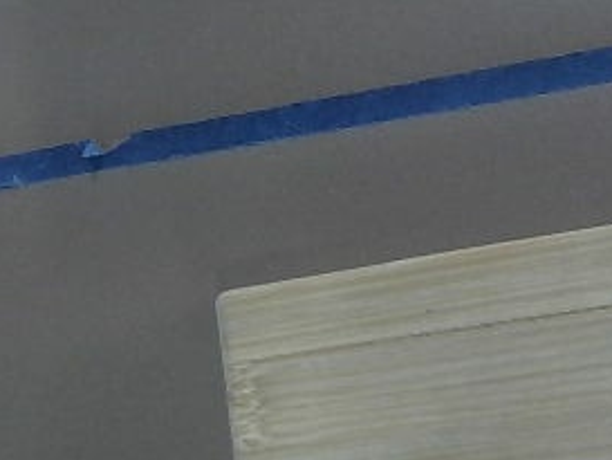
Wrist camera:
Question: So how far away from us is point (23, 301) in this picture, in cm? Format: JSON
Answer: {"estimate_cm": 33}

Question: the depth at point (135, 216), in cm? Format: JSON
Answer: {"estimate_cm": 32}

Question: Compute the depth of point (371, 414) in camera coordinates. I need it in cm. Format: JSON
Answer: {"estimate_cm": 28}

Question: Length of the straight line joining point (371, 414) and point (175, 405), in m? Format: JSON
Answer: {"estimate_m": 0.06}

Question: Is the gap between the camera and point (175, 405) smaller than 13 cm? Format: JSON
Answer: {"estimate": false}

